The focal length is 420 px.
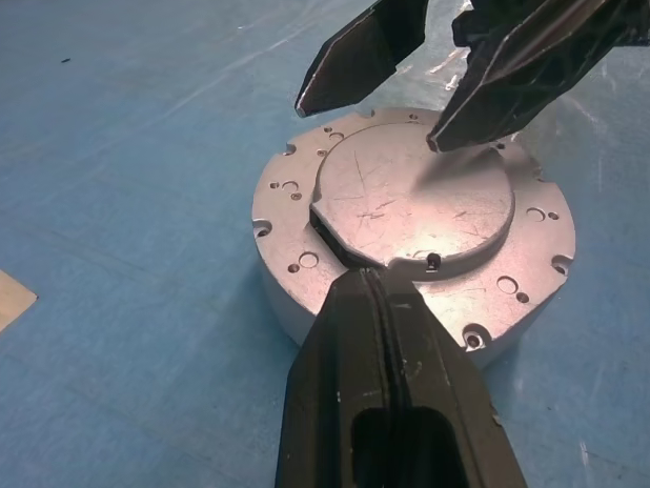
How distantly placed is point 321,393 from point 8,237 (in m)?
0.169

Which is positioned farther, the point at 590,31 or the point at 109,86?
the point at 109,86

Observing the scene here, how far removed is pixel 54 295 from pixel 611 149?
0.260 m

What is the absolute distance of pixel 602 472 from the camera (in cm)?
10.8

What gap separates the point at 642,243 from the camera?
0.539ft

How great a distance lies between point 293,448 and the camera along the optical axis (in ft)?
0.179

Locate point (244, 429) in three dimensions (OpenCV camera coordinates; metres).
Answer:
(-0.023, 0.053, 0.116)

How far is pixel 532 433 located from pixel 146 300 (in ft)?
0.426

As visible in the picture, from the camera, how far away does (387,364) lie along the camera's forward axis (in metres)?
0.064

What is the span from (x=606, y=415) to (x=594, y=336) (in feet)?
0.090

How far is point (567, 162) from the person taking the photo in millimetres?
201

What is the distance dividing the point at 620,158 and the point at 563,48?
0.129m

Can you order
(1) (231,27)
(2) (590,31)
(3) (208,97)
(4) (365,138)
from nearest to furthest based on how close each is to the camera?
(2) (590,31)
(4) (365,138)
(3) (208,97)
(1) (231,27)

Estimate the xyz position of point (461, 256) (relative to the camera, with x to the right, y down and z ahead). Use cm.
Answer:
(3.5, 0.3, 10.7)

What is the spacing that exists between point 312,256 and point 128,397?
7.0 centimetres

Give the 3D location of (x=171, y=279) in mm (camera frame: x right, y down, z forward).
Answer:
(-56, 13, 152)

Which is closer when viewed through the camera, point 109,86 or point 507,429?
point 507,429

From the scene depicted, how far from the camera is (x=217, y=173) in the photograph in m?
0.193

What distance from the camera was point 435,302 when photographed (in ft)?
0.342

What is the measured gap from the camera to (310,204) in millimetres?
118

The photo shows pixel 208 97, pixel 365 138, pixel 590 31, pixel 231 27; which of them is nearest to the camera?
pixel 590 31

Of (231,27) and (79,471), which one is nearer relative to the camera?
(79,471)

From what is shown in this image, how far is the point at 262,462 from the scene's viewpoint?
11.0 centimetres
